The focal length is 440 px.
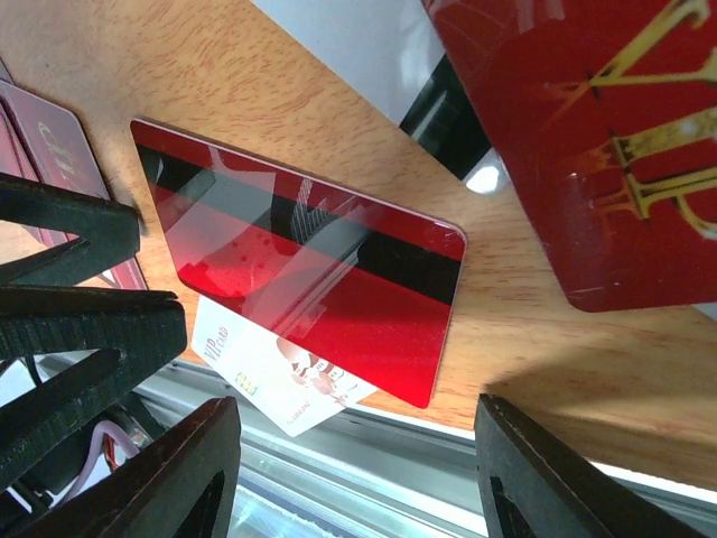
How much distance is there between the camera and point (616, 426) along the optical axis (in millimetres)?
79

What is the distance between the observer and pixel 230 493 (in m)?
0.094

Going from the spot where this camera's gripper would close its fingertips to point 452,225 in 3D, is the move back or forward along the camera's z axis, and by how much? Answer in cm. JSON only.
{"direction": "back", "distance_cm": 2.2}

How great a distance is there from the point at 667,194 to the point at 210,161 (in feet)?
0.281

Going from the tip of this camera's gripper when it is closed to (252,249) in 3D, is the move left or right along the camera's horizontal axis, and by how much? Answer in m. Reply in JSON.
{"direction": "left", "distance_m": 0.026}

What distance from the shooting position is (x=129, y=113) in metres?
0.106

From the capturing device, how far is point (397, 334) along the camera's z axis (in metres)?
0.097

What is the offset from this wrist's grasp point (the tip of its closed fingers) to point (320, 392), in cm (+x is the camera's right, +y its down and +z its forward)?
(-1.1, 0.5, 3.9)

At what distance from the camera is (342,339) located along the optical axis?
11.0cm

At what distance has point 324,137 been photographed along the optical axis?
0.077 m

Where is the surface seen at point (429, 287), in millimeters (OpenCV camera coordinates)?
(14, 4, 84)

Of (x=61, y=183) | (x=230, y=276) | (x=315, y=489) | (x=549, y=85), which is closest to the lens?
(x=549, y=85)

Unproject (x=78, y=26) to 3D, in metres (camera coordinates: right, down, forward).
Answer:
(-0.062, -0.053, 0.097)

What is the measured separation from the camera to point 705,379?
0.210 feet

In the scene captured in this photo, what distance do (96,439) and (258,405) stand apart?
0.764ft

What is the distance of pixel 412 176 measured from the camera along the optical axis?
0.071 meters

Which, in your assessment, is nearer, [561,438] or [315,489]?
[561,438]

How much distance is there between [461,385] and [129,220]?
107mm

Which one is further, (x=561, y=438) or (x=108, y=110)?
(x=108, y=110)

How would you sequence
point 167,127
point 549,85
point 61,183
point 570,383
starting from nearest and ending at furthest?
1. point 549,85
2. point 570,383
3. point 167,127
4. point 61,183

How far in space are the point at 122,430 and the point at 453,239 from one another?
13.22 inches

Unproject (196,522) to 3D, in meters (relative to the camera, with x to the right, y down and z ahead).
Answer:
(-0.029, 0.047, 0.080)

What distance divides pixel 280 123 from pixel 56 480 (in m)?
0.362

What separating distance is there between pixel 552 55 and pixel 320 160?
4.2cm

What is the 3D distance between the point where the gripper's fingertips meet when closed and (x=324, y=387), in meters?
0.037

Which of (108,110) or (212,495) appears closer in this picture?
(212,495)

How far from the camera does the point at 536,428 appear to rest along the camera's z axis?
0.076 meters
